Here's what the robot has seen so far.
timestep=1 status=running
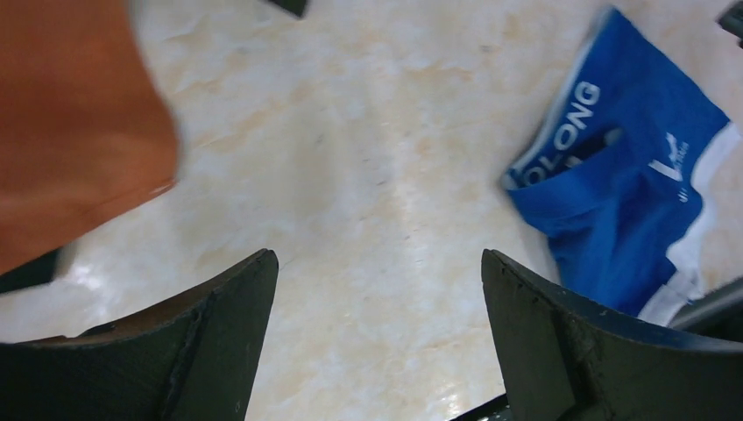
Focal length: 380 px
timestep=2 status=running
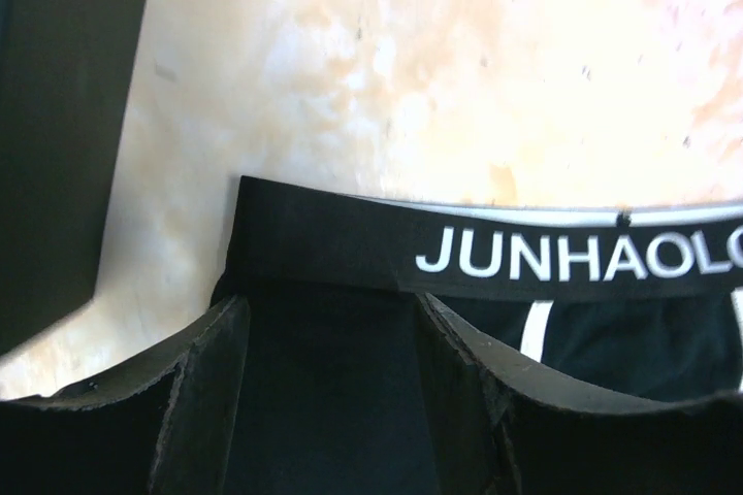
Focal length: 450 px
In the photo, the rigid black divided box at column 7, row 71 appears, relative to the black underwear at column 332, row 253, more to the left.
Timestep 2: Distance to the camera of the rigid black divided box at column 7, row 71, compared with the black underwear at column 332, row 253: closer.
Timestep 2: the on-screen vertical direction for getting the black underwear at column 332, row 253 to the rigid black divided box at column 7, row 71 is up
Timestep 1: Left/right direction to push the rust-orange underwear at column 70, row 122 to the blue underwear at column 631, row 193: right.
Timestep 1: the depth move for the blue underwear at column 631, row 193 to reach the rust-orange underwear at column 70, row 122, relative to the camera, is closer
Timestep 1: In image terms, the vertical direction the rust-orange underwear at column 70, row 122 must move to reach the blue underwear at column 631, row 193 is down.
